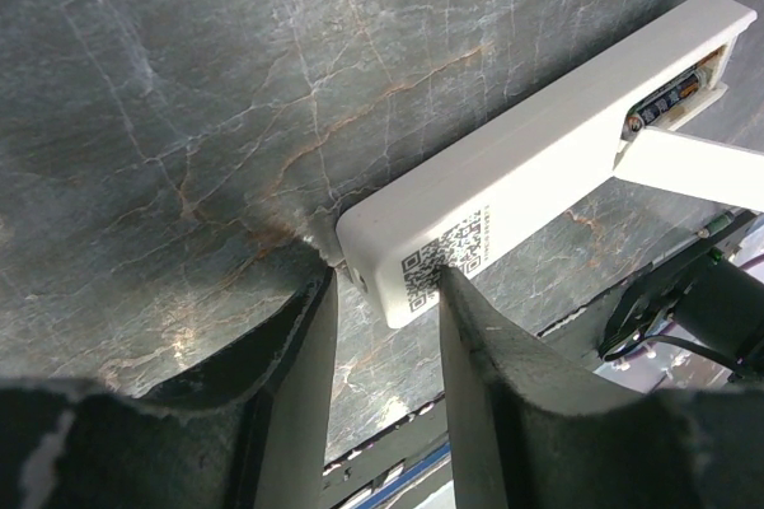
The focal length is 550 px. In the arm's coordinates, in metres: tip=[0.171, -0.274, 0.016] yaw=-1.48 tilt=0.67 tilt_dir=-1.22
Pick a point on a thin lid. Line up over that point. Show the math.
Thin lid: at (722, 171)
Where the gripper would land: (385, 279)
Gap right in the picture ≈ 0.098 m
Gap up in the picture ≈ 0.014 m
Picture right, in the arm's axes = (cos(yaw), sin(yaw)) = (cos(-1.48), sin(-1.48)) = (0.091, -0.996)
Picture up, in the arm's axes = (-sin(yaw), cos(yaw)) = (0.996, 0.091)
Move = gap right × picture right + gap up × picture up = 0.098 × (0.091, -0.996) + 0.014 × (0.996, 0.091) = (0.023, -0.096) m
Target = tip + move = (0.171, -0.274) + (0.023, -0.096) = (0.194, -0.370) m
Length of the move = √(0.023² + (-0.096)²) = 0.099 m
Already lined up (within 0.02 m)? 0.099 ≥ 0.02, so no
